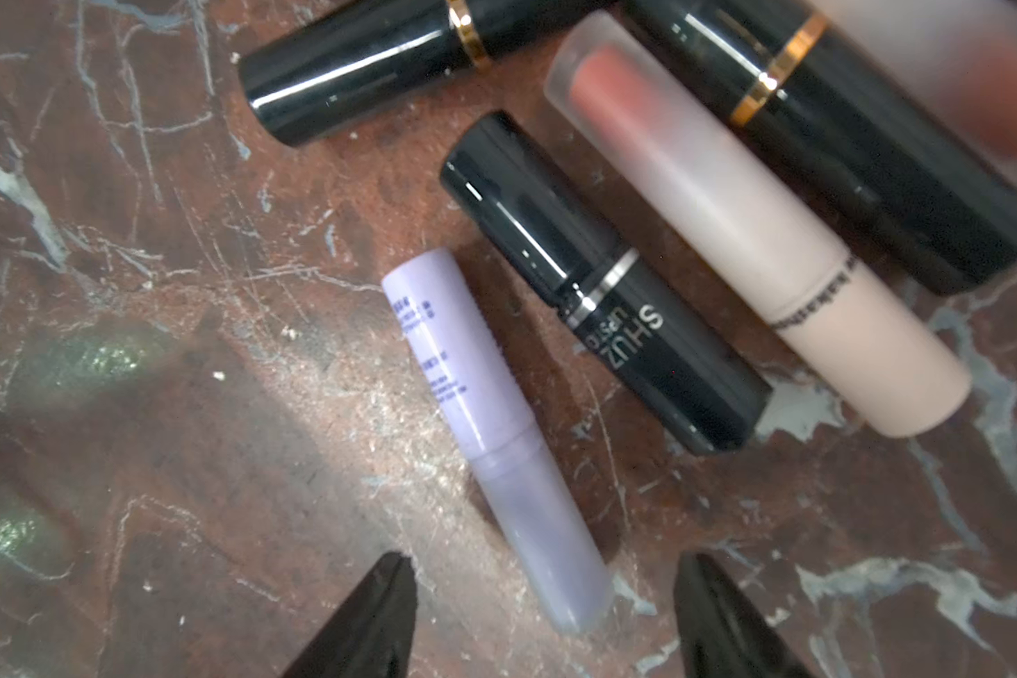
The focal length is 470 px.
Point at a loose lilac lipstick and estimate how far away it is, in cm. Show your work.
Position in the image: (497, 434)
Edges: (409, 260), (594, 625)
Apparent span = √((594 − 409)² + (625 − 260)²) = 409 px
Real span ≈ 8.2 cm
Depth = focal length × real span ÷ apparent span = 470 × 8.2 ÷ 409 = 9.4 cm
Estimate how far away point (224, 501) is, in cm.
13.0
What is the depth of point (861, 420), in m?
0.099
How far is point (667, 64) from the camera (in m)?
0.091
